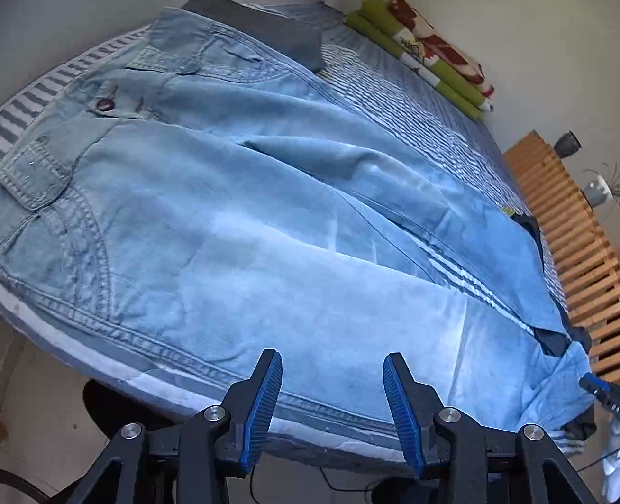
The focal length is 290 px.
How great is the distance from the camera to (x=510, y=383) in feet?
1.00

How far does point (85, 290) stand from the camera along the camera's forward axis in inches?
5.83

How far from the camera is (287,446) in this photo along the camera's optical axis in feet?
0.55

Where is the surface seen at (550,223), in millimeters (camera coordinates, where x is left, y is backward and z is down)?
(-1011, -927, -154)

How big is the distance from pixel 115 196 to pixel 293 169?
0.518ft

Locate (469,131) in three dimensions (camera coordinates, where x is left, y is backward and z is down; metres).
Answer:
(-0.676, -1.063, -0.546)

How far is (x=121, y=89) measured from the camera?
0.23 metres

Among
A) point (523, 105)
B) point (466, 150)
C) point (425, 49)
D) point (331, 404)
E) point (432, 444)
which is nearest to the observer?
point (432, 444)

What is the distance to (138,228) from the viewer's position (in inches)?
7.32

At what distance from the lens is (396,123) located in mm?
571

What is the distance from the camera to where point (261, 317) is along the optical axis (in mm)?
209

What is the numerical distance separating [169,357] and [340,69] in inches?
26.45

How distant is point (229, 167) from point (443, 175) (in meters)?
0.40

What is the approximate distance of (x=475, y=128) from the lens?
122.4 cm

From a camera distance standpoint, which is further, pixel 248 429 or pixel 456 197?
pixel 456 197

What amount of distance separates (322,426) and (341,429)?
17 millimetres

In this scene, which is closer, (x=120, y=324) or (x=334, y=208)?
(x=120, y=324)

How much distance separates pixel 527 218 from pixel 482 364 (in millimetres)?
520

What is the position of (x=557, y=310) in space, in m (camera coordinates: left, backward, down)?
(-0.528, -0.449, 0.112)

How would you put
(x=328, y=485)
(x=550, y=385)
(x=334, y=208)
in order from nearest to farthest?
(x=334, y=208) < (x=550, y=385) < (x=328, y=485)

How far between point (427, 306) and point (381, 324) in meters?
0.06

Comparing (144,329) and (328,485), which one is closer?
(144,329)

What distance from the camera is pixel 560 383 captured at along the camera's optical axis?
1.131 ft
